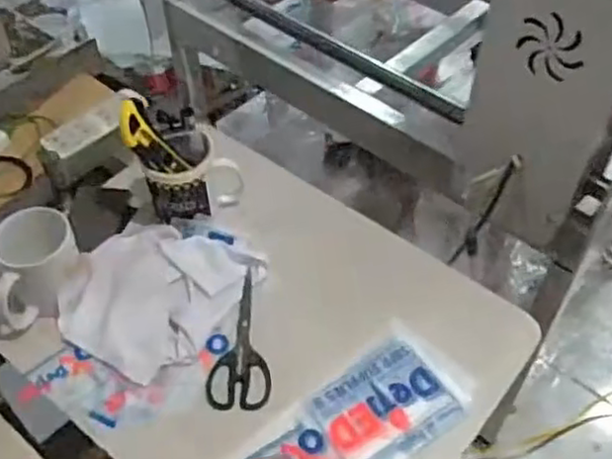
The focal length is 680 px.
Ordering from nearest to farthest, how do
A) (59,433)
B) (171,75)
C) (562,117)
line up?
(59,433)
(562,117)
(171,75)

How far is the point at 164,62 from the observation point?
1314 mm

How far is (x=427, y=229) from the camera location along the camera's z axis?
4.413 feet

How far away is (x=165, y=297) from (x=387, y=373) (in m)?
0.250

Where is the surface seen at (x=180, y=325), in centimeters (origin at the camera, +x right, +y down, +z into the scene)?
(-13.2, 10.1, 71.8)

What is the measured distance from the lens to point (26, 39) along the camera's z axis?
1.031 m

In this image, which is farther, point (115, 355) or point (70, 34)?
point (70, 34)

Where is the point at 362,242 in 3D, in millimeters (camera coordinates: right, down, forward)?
(68, 16, 817)

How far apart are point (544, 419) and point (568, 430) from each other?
7.4 centimetres

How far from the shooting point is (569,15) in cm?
67.4

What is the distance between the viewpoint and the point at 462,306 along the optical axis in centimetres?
77.5

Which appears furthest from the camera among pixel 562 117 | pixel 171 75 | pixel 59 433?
pixel 171 75

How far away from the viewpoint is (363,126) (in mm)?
1266

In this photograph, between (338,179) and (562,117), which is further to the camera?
(338,179)

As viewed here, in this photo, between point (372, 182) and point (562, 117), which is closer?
point (562, 117)

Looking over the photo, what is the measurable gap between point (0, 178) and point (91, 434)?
390 mm

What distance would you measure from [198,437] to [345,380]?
0.504ft

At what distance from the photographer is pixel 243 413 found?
671 mm

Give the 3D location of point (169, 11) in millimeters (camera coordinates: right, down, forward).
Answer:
(-244, -389, 1217)

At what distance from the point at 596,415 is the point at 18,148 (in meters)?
1.222

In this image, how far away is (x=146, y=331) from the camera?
716 mm

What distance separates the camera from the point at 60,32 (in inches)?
55.25

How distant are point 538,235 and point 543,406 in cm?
62.9
